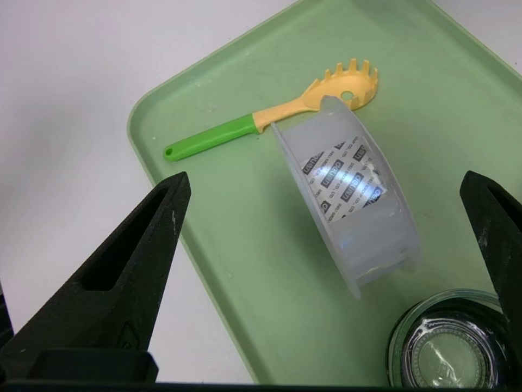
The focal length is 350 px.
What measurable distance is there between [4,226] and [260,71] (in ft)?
0.811

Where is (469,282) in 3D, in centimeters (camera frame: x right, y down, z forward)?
(13.2, 5.5, 21.0)

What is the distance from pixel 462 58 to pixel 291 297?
0.227 meters

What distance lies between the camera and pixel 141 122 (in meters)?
0.310

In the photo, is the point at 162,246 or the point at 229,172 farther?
the point at 229,172

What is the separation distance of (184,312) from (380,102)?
0.212 m

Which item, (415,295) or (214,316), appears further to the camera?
(214,316)

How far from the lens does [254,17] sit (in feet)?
1.086

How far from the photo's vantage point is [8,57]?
0.383 m

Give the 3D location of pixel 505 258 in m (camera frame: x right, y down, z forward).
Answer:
(0.063, 0.016, 0.085)

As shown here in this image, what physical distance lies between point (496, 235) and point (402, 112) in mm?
193

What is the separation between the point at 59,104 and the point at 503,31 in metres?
0.393

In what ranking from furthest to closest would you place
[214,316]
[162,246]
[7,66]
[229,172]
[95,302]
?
[7,66] → [229,172] → [214,316] → [162,246] → [95,302]

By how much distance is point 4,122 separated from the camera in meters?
0.350

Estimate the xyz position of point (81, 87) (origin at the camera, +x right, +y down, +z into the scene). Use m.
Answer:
(-0.166, -0.101, 0.345)

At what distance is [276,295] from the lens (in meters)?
0.235

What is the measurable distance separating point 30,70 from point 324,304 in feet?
1.180

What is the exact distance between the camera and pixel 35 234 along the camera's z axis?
29.8cm

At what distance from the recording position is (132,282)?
0.264 feet

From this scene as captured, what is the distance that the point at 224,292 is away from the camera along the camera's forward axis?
0.244 m

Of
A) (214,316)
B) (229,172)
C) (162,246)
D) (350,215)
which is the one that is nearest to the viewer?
(162,246)

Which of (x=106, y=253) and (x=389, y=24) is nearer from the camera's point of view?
(x=106, y=253)

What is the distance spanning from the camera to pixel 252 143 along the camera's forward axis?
0.280 meters
